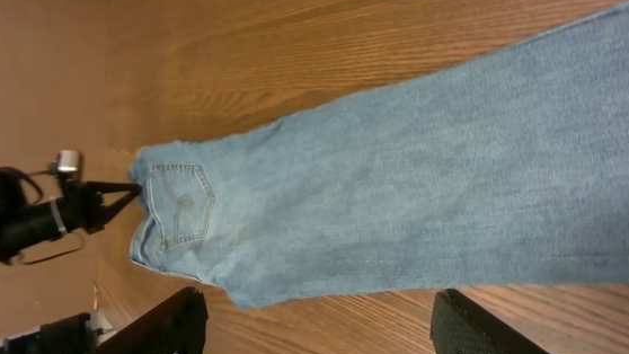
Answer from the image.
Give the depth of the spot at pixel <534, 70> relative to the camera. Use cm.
26.1 centimeters
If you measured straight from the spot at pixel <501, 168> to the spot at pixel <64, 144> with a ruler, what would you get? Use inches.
37.4 inches
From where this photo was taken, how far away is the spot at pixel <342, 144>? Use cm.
38.6 centimeters
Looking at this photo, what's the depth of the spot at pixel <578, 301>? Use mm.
244 millimeters
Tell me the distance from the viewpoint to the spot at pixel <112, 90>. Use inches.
34.8 inches
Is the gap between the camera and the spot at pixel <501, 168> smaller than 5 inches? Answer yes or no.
No
